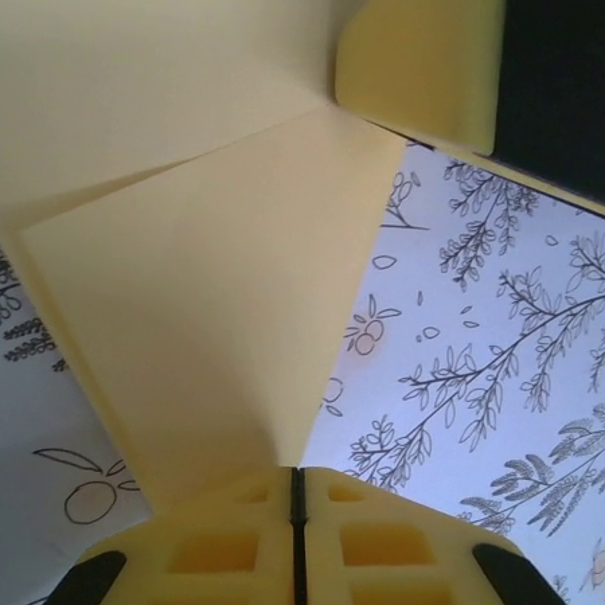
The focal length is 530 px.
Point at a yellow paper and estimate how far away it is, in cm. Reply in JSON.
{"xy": [205, 283], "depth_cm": 9.6}
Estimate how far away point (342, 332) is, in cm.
11.4
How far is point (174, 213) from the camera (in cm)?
9.1
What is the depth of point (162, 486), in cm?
9.8
